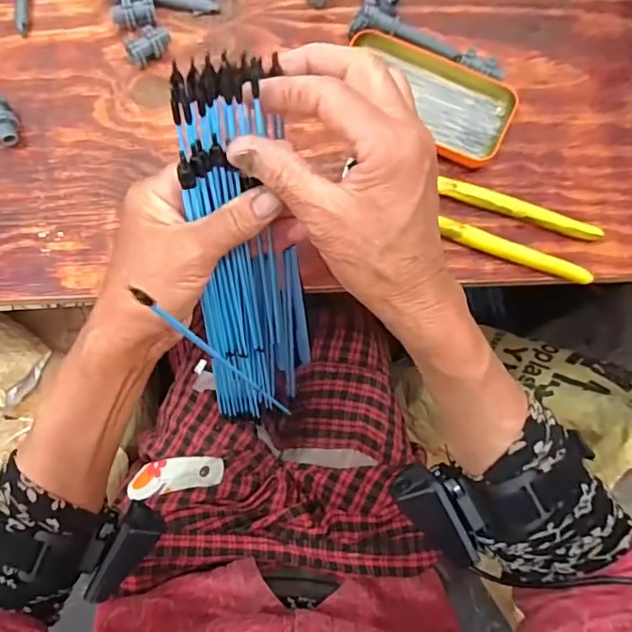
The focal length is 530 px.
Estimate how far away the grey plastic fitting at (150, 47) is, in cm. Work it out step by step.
Opposite edges: (126, 56), (169, 34)
Actual size: about 4.0 cm
Size in the image = sqrt((169 - 126)^2 + (56 - 34)^2) = 48 px
Distance from the camera = focal length * actual size / size in the image = 530 * 4.0 / 48 = 44.2 cm
